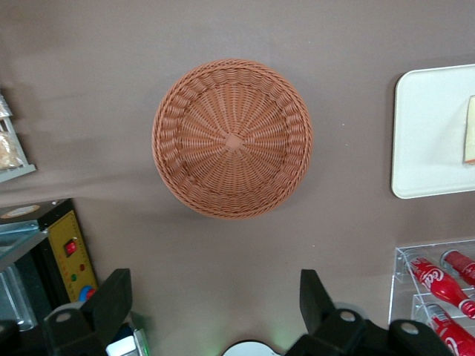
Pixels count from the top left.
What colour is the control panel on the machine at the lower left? Mustard yellow
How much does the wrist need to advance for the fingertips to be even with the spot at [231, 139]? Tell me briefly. Estimated 416mm.
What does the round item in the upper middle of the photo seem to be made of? It seems to be made of woven wicker or a similar material.
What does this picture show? A round woven basket sits on a grey-brown surface, with a tray at the right, bottles in a clear holder at the lower right, a machine with a control panel at the lower left, and dark gripper parts along the bottom edge.
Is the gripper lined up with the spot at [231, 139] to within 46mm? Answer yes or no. No.
